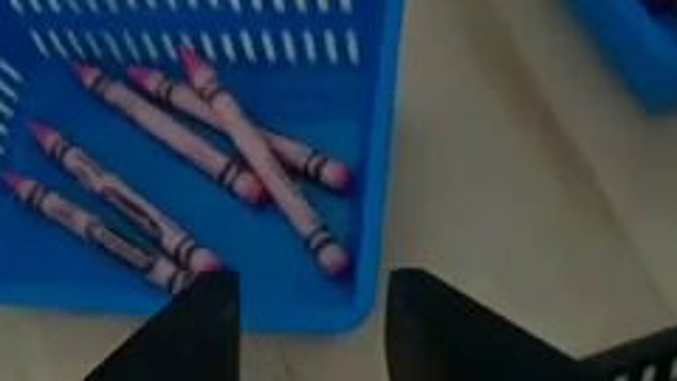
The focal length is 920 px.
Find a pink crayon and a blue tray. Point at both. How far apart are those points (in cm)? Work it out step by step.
Pink crayon: pixel (331, 255), depth ≈ 27.3 cm
Blue tray: pixel (286, 7), depth ≈ 28.6 cm
Difference in the image plane ≈ 7.7 cm
Depth difference = 28.6 - 27.3 = 1.3 cm
Total distance = √(difference in the image plane² + depth difference²) = √(7.7² + 1.3²) = 7.8 cm
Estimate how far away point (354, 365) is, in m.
0.269
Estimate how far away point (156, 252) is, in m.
0.292
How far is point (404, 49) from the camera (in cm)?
31.0
